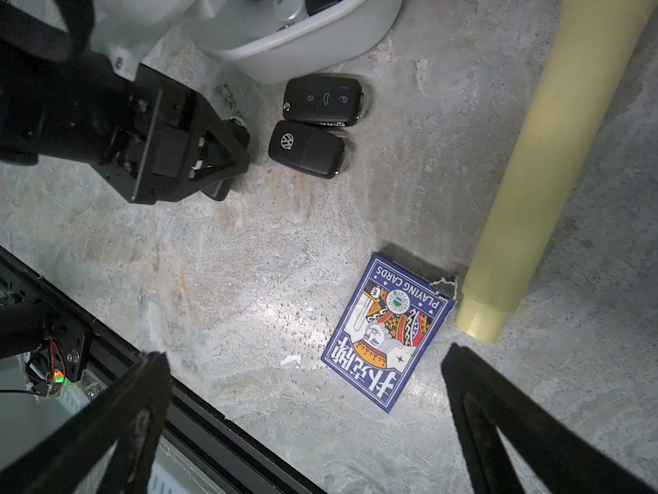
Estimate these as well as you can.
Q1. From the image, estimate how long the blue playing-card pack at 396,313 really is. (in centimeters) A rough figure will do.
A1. Approx. 9 centimeters

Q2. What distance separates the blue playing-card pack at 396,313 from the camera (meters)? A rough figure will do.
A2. Approx. 0.19 meters

